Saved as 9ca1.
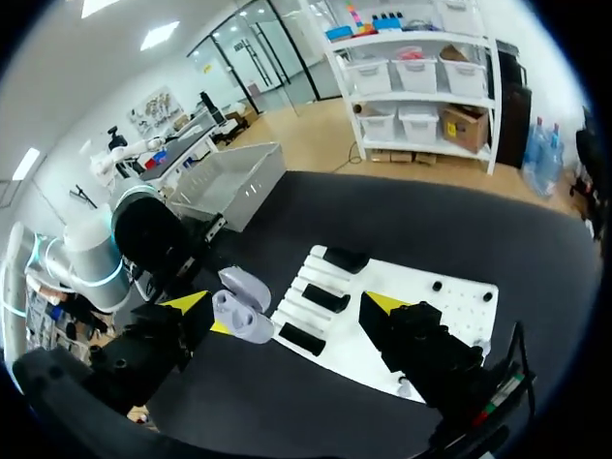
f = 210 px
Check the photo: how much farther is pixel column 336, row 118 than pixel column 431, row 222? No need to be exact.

By about 210cm.

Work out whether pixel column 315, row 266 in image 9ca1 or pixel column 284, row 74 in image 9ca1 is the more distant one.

Probably pixel column 284, row 74 in image 9ca1.

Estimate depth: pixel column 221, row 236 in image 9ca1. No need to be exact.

Roughly 44cm from the viewpoint.

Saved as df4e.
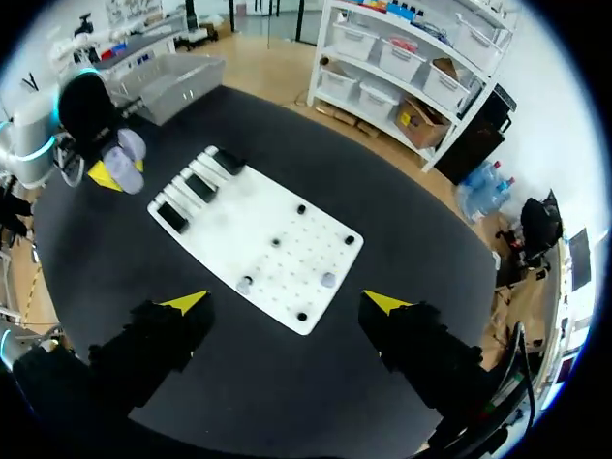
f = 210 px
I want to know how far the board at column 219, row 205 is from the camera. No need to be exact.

About 27cm.

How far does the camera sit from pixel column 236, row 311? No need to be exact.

It's roughly 23cm from the lens.

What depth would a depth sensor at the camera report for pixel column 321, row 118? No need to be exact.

Pixel column 321, row 118 sits about 148cm away.

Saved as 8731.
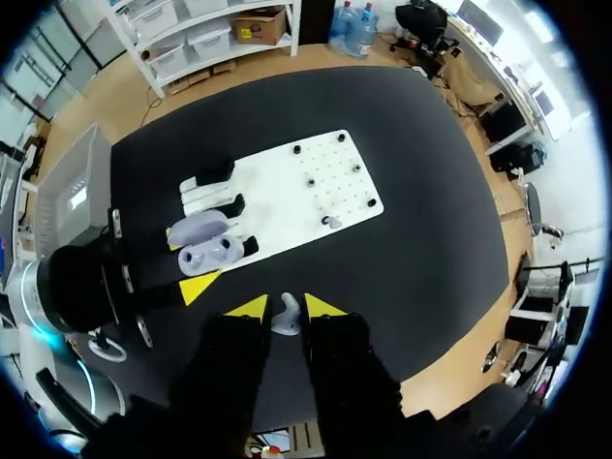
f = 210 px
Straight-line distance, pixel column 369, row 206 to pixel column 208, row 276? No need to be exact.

It's about 25cm.

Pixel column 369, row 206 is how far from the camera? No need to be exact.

The camera is 31cm from pixel column 369, row 206.

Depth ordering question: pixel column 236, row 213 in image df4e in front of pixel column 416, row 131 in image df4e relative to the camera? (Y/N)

Y

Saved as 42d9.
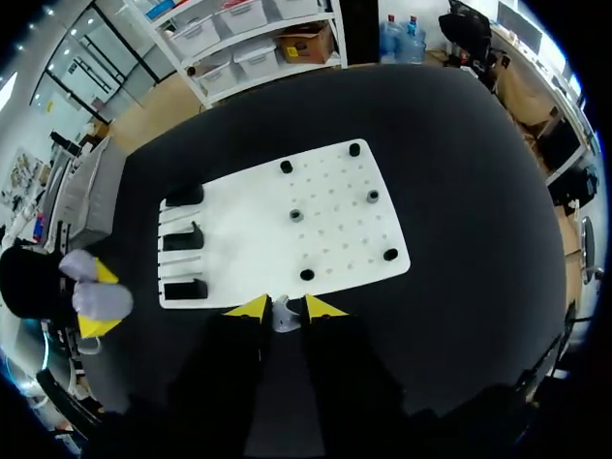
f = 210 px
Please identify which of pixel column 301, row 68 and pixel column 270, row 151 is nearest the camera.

Pixel column 270, row 151, I think.

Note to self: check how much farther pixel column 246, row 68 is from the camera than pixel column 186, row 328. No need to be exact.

Pixel column 246, row 68 is 88cm farther back.

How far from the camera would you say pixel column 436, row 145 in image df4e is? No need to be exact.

It's about 139cm away.

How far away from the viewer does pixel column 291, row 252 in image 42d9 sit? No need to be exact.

I'd say 20cm.

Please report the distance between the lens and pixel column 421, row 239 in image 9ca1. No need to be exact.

27cm.

